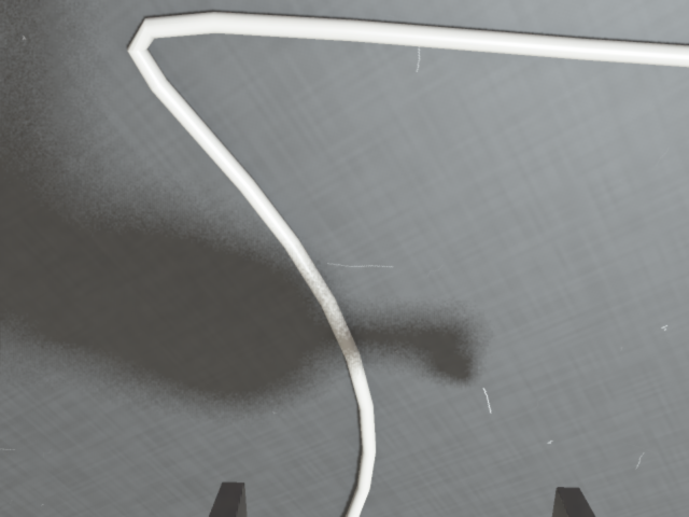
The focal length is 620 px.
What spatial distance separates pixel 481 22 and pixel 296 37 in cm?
4.1

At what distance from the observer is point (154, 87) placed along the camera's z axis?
0.475 ft

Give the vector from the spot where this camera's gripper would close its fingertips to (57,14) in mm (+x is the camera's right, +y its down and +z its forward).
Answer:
(-78, -113, -5)

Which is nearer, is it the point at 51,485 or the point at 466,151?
the point at 466,151

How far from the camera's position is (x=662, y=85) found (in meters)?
0.14

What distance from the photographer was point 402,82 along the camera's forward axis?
0.477 feet

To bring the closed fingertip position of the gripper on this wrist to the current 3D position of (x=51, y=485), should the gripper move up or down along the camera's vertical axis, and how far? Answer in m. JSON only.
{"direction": "down", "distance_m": 0.026}

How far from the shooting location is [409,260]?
17.0 cm

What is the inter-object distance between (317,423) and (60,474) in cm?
9.9

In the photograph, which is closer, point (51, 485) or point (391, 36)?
point (391, 36)

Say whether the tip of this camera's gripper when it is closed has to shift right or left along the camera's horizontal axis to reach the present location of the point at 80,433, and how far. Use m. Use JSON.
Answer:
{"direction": "left", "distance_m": 0.104}

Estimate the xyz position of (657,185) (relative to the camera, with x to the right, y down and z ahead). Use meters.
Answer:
(0.078, -0.018, 0.155)

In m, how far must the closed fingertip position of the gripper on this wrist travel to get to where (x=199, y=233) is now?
0.09

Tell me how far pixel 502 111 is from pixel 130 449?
166mm

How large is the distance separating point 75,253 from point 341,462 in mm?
111

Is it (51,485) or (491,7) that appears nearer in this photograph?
(491,7)

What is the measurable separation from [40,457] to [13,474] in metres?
0.02

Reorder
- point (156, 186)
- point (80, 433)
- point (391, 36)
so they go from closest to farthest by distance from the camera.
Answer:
point (391, 36), point (156, 186), point (80, 433)

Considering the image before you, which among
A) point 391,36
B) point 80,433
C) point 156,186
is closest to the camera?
point 391,36

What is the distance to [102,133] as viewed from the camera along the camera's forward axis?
0.512 ft

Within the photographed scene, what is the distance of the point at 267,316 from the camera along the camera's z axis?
18.3cm

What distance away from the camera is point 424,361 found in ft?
0.62

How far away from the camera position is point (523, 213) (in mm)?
161

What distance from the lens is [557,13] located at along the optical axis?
5.34 inches

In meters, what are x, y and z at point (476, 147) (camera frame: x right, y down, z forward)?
(0.032, -0.027, 0.153)

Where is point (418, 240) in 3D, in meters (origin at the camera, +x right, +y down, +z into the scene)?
(0.020, -0.005, 0.167)

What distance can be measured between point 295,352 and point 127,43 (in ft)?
0.32
